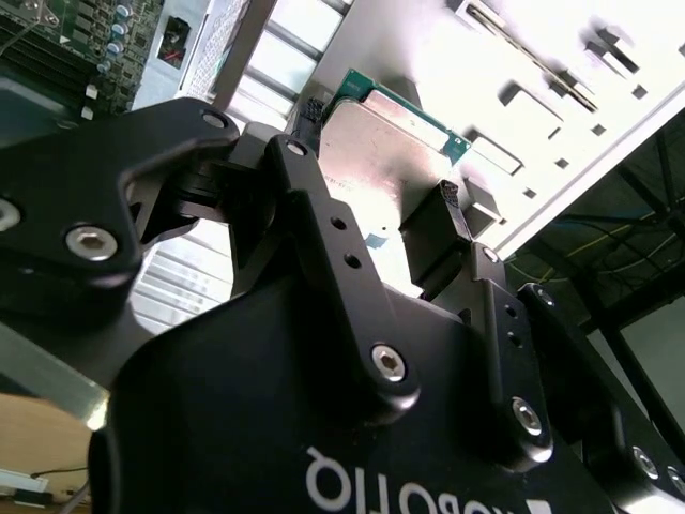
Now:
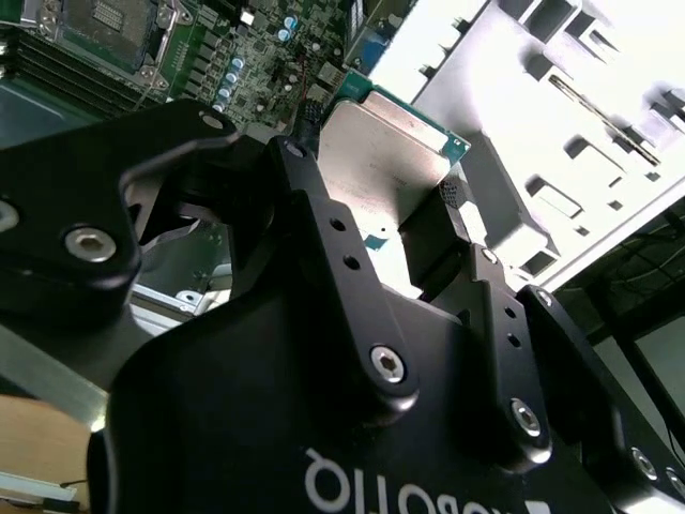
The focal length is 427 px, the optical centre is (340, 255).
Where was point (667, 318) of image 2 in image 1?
[652, 307]
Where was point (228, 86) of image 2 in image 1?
[122, 21]
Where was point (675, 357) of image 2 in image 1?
[660, 346]
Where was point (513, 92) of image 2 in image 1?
[434, 30]
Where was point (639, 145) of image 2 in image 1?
[573, 88]
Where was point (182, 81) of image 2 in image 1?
[71, 16]
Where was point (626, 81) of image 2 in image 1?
[557, 17]
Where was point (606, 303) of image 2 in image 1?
[593, 293]
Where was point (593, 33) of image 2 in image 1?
out of view
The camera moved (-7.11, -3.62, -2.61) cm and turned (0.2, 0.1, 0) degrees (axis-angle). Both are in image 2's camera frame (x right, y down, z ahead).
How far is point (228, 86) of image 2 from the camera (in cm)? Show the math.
Match in image 1: (122, 21)
Lens distortion: small
With the camera's turn undone = (122, 21) rotated by (-0.2, -0.1, 0) degrees = (121, 23)
Parallax in x = 121 − 228 = -107 px
Pixels from centre = 121 − 340 = -219 px
Depth = (focal length × move right − pixels from centre × move ahead) / parallax = (427 × (-7.11) − (-219) × (-2.61)) / (-107) = (-3035.97 − 571.59) / (-107) = -3607.56 / (-107) = 33.7 cm
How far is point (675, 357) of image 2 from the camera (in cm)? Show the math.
Match in image 1: (660, 346)
Lens distortion: too large to triangulate
Depth by eye ≈ 128.0 cm
